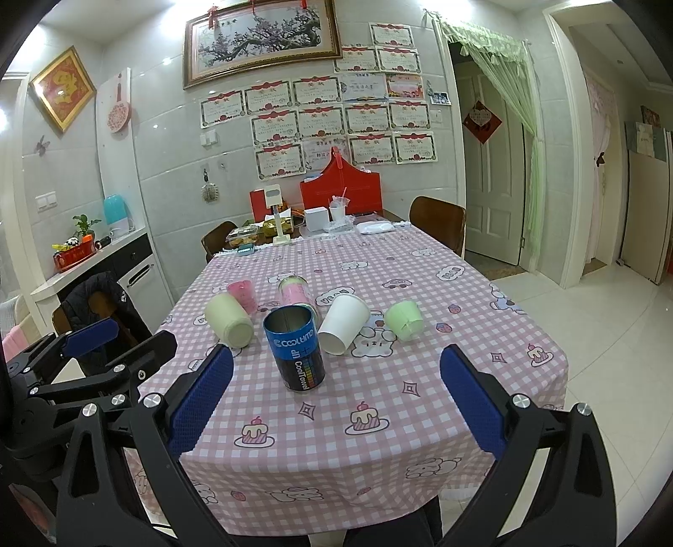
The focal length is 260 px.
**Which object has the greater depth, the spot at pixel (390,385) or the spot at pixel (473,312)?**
The spot at pixel (473,312).

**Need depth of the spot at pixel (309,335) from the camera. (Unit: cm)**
31.7cm.

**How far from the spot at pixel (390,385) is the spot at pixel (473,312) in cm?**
24.1cm.

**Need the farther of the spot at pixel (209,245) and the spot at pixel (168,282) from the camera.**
The spot at pixel (168,282).

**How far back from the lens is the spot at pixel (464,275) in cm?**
59.4cm.

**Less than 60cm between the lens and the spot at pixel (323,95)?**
No.

